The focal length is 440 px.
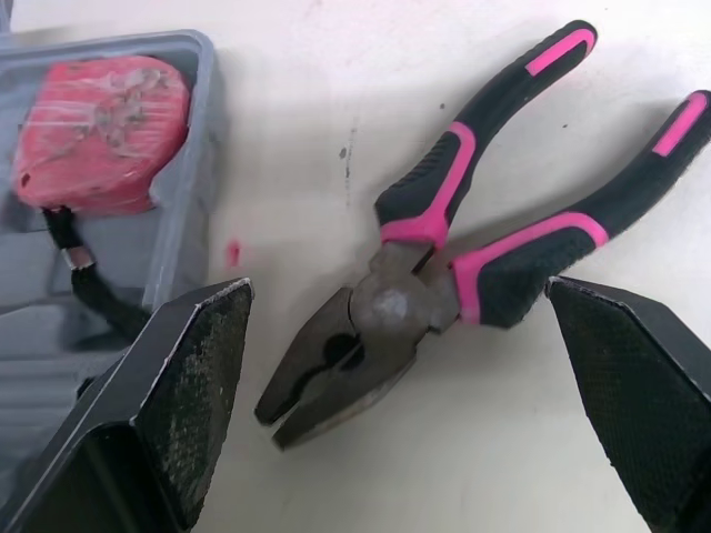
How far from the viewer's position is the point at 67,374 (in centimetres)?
11.5

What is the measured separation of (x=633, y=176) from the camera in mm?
116

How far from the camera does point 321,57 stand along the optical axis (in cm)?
17.2

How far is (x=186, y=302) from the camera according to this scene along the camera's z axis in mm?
73

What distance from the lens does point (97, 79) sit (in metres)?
0.151

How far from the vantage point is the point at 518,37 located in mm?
159

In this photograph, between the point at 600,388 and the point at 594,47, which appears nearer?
the point at 600,388

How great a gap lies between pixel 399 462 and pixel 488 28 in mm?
155

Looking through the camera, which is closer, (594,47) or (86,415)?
(86,415)

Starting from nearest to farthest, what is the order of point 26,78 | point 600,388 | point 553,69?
point 600,388
point 553,69
point 26,78

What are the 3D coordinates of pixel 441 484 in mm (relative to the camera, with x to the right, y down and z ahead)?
(21, 53, 106)

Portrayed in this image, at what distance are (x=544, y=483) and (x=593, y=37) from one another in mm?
135

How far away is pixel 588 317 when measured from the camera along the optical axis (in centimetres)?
8.4

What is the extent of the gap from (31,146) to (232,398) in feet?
0.394

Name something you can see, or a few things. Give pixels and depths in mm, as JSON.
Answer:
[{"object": "pliers", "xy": [443, 278], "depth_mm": 112}]

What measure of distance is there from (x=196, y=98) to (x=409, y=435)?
0.122 m

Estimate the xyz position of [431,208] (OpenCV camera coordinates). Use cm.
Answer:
(2.0, -1.6, 11.8)

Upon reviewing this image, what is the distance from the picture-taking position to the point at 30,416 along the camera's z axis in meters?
0.111
